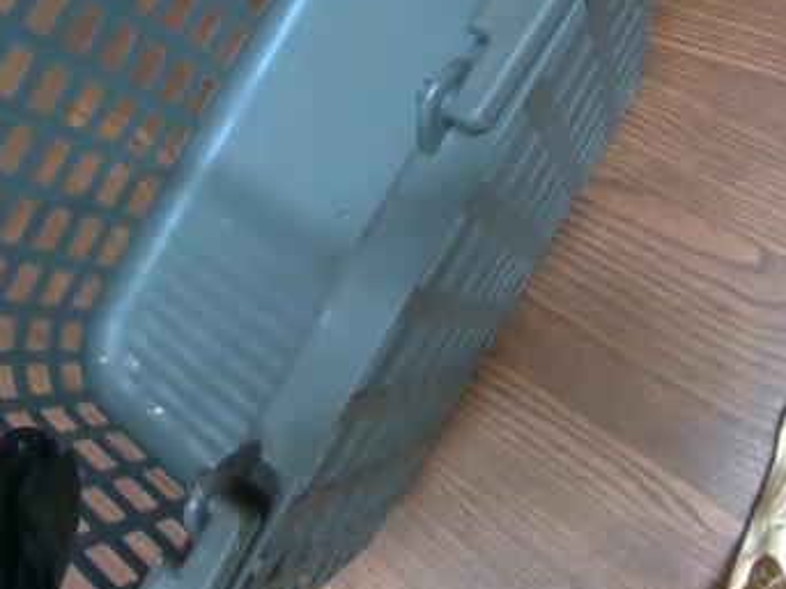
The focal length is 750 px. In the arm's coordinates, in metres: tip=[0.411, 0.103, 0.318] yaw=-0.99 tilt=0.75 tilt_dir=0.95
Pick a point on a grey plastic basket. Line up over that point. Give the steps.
Grey plastic basket: pixel (97, 208)
Going straight down, the gripper lands at: (613, 412)
Offset right in the picture: about -0.288 m
Offset up in the picture: about 0.114 m
Picture right, in the arm's axes = (cos(yaw), sin(yaw)) = (cos(-0.99), sin(-0.99)) = (0.549, -0.836)
Picture up, in the arm's axes = (-sin(yaw), cos(yaw)) = (0.836, 0.549)
Move = offset right * picture right + offset up * picture up = -0.288 * (0.549, -0.836) + 0.114 * (0.836, 0.549) = (-0.063, 0.303) m
New position = tip + move = (0.411, 0.103) + (-0.063, 0.303) = (0.348, 0.406) m
Length of the move = sqrt((-0.063)^2 + 0.303^2) = 0.309 m
Lined up to begin with (within 0.02 m)? 0.309 >= 0.02, so no
